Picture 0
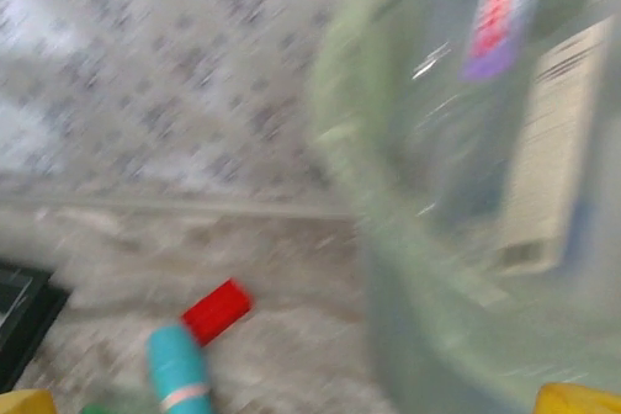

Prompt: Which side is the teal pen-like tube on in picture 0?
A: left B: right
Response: A

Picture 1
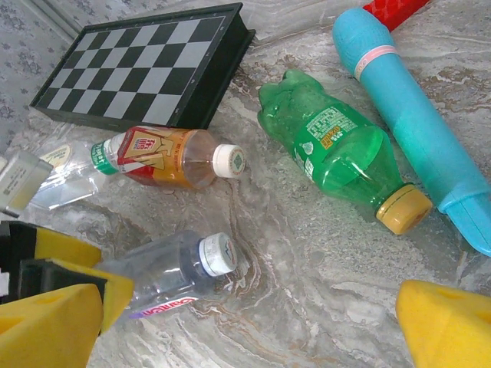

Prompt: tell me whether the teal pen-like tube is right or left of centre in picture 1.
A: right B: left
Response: A

